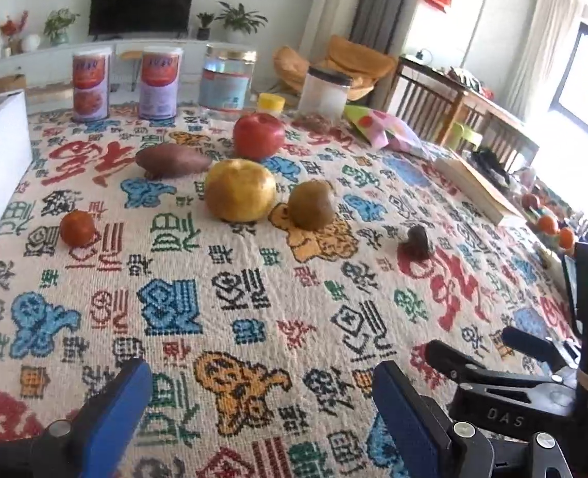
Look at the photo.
| deeper of the spot at (50,274) and the spot at (235,92) | The spot at (235,92) |
| the spot at (331,340) camera depth | 22 centimetres |
| the spot at (190,174) or the spot at (417,129) in front | The spot at (190,174) |
| nearest pick (the spot at (464,213), the spot at (490,153)) | The spot at (464,213) |
